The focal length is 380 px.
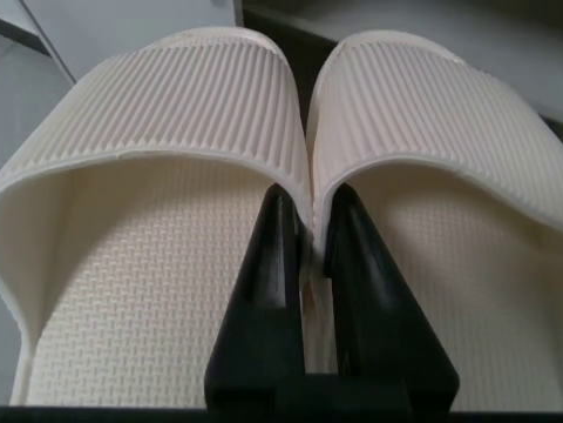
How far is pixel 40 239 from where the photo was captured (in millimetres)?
178

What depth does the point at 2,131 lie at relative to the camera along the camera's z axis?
40.47 inches

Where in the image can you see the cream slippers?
(203, 106)

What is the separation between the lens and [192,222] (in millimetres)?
201

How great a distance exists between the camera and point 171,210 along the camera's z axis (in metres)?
0.203
